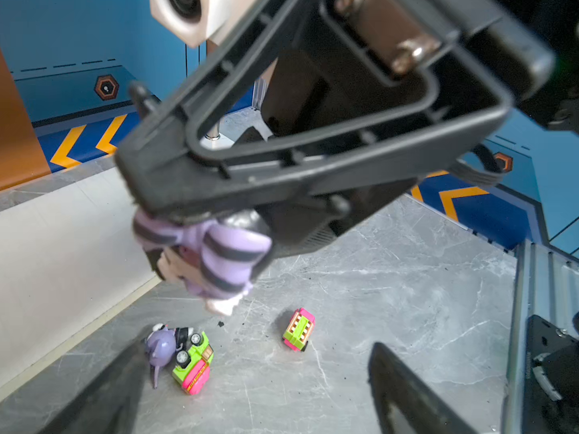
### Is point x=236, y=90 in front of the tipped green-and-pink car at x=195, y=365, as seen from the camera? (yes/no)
yes

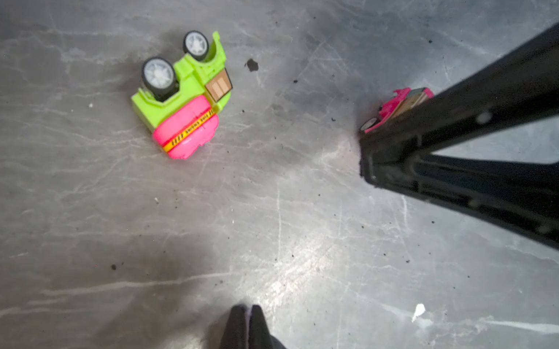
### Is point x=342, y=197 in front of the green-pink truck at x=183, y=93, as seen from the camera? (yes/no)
no

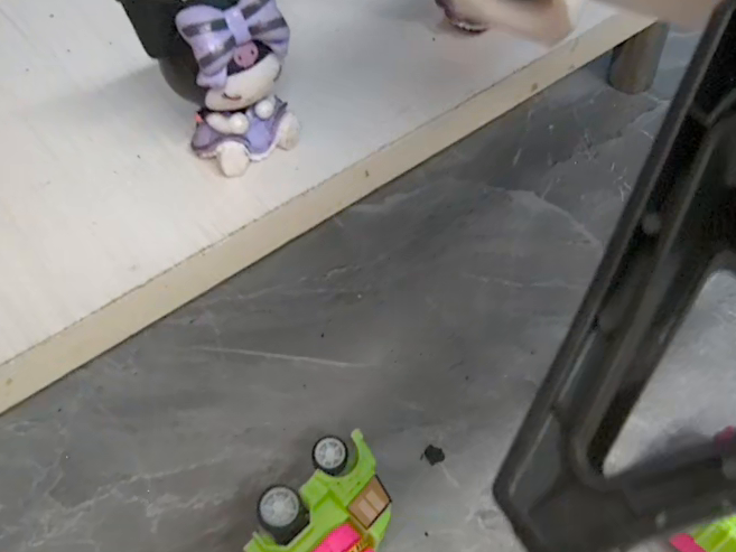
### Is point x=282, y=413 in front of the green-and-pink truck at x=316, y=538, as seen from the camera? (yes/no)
no

